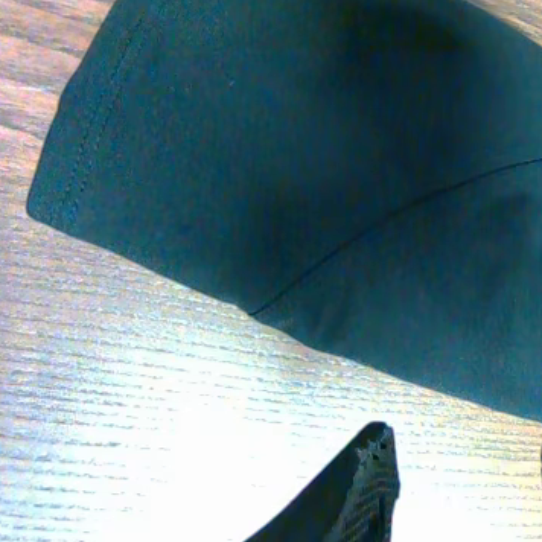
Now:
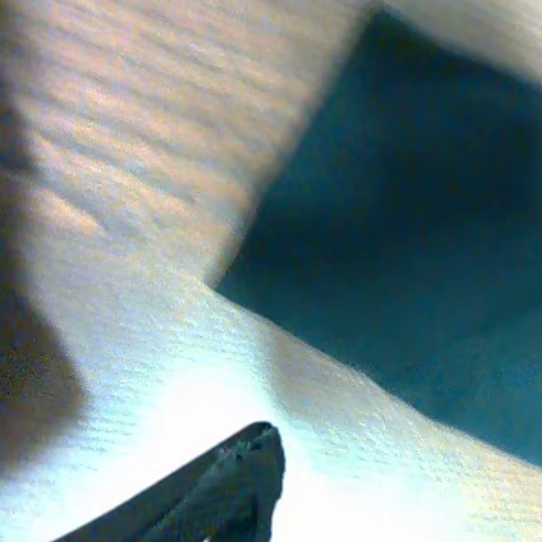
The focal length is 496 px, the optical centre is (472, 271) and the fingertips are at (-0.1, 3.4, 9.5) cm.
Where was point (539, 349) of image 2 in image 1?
[426, 263]
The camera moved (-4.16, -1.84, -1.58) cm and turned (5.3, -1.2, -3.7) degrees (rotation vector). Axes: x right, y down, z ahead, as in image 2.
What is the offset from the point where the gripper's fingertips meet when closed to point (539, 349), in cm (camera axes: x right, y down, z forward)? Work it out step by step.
In image 1: (426, 263)
Lens distortion: small
With the camera's turn undone = (426, 263) rotated by (-5.3, 1.2, 3.7) degrees = (435, 306)
Shift in x = 435 - 539 = -104 px
Pixels from centre = 435 - 472 = -37 px
Depth = (focal length × move right - pixels from centre × move ahead) / shift = (496 × (-4.16) - (-37) × (-1.58)) / (-104) = (-2063.36 - 58.46) / (-104) = -2121.82 / (-104) = 20.4 cm
Right of the camera = (x - centre x) × depth / focal length = (539 - 472) × 20.4 / 496 = 2.8 cm
Down from the camera = (y - centre y) × depth / focal length = (349 - 271) × 20.4 / 496 = 3.2 cm
From the fingertips = (right, down, depth) - fingertips = (2.8, 3.2, 20.4) - (-0.1, 3.4, 9.5) = (2.9, -0.2, 10.9) cm
If I closed now, would that point be between the fingertips? no
